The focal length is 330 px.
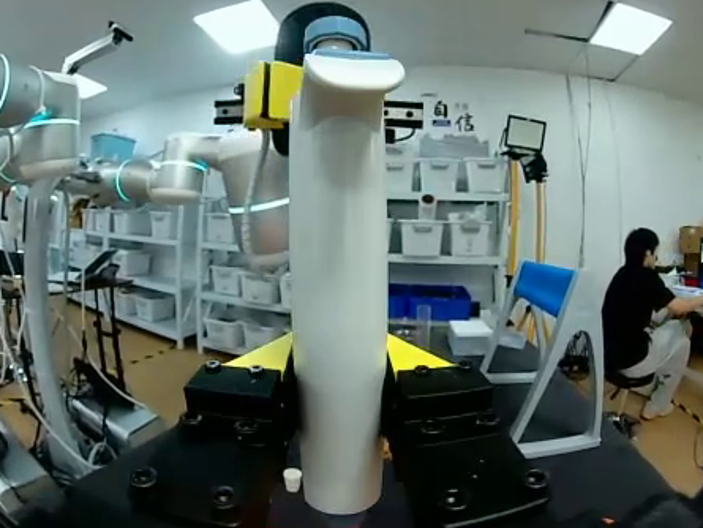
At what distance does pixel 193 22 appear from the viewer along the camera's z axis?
1.85 meters

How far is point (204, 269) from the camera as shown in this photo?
291.9 centimetres

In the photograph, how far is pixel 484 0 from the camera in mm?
1555

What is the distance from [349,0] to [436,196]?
1.49 m

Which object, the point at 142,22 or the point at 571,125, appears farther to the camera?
the point at 571,125

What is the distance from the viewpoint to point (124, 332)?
2703mm

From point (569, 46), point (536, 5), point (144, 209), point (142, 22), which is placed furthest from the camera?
point (144, 209)

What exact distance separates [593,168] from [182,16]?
11.946 feet

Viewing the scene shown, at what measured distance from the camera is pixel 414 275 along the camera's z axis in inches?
107.53

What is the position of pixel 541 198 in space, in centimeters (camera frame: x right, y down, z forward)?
(134.4, -41.9, 205.2)

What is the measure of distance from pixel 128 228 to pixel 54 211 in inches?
76.65

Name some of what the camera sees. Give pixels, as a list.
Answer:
- pipette (343, 323)

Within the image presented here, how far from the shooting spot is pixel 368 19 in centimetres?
194.0

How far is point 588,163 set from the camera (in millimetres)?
2306

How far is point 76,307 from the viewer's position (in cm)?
304.7

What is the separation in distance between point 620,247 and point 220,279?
3493 millimetres

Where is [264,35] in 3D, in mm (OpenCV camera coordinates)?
(-677, -1749, 2081)

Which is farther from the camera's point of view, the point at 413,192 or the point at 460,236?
the point at 413,192
